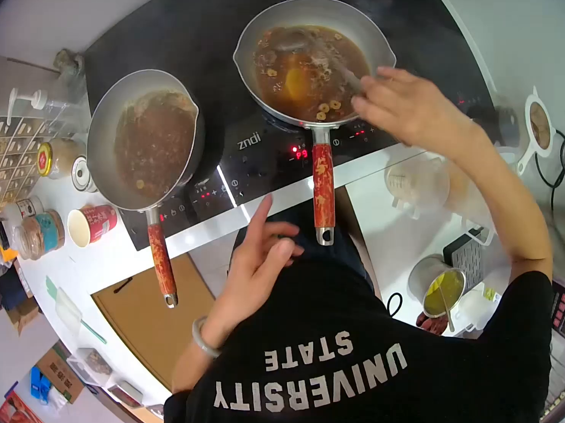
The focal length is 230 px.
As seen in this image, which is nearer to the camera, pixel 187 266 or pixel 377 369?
pixel 377 369

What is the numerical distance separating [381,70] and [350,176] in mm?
283

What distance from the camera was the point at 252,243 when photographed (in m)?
0.262

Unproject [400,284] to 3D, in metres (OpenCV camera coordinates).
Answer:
(0.309, 0.193, 0.538)

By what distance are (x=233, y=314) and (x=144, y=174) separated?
11.37 inches

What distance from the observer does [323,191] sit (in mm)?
290

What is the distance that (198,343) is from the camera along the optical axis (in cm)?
26.2

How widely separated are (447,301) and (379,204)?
1.110 ft

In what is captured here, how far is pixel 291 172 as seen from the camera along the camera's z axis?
1.284ft

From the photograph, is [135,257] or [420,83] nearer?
[420,83]

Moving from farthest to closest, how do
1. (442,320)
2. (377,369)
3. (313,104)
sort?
(442,320) → (313,104) → (377,369)

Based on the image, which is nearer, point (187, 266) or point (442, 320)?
point (442, 320)

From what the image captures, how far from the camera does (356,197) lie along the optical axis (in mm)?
488

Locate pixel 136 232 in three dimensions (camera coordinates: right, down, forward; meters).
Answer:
(-0.295, 0.041, 0.402)

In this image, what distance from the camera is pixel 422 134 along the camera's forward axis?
0.610 ft

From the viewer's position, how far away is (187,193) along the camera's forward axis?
0.390m

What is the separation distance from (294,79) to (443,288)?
0.622 m

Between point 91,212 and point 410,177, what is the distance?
721mm

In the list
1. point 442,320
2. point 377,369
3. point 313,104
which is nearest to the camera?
point 377,369

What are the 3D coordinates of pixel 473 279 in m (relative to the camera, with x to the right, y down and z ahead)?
(0.558, 0.199, 0.493)

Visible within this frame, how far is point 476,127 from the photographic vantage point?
16.5 centimetres

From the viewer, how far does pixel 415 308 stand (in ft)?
1.831

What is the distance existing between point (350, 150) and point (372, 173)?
0.130 meters
